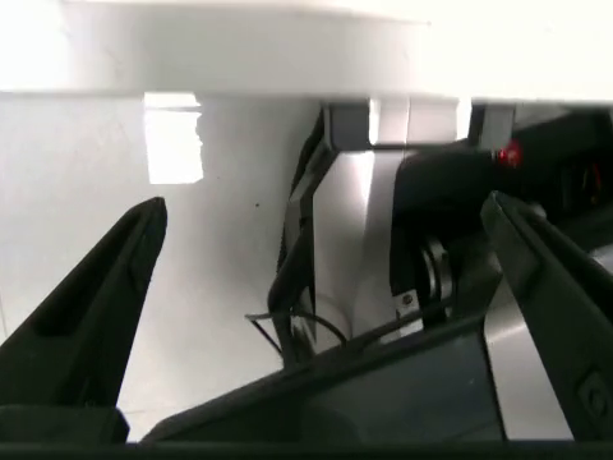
Camera-to-pixel (210, 105) range, in cm?
Answer:
60.5 cm.
Next: pixel (240, 244) or pixel (590, 427), which is closer to the camera?
Answer:
Pixel (590, 427).
Estimate how far pixel (240, 244) lies from pixel (224, 178) in the physical scene. Give it in cm.
Answer:
10.9 cm.
farther from camera: pixel (224, 178) or pixel (381, 398)?
Answer:
Pixel (224, 178).
